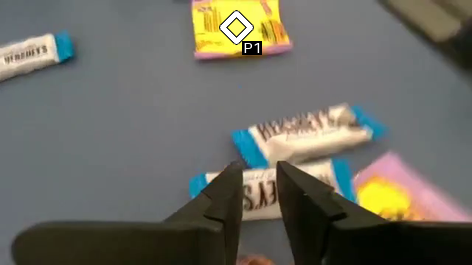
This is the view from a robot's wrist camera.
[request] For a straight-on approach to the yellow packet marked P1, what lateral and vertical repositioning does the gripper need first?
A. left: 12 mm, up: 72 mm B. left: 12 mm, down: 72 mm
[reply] A. left: 12 mm, up: 72 mm
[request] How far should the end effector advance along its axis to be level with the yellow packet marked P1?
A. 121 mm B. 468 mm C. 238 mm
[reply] A. 121 mm
